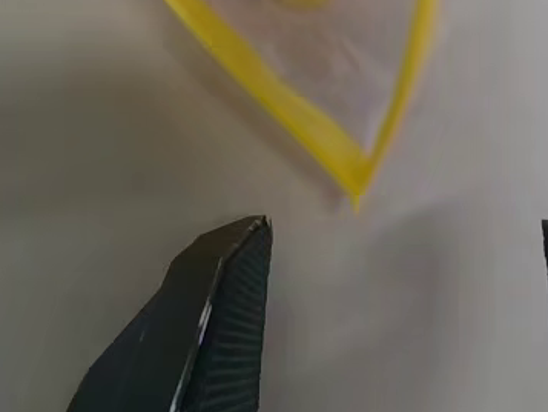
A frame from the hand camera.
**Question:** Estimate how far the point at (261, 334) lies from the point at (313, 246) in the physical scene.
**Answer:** ~2.2 cm

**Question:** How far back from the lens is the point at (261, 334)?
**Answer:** ~9.9 cm

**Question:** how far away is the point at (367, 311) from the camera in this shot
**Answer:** ~11.7 cm

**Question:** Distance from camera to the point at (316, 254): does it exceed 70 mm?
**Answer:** yes

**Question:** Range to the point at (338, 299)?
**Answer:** ~11.4 cm

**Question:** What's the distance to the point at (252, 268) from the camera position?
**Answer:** ~9.5 cm

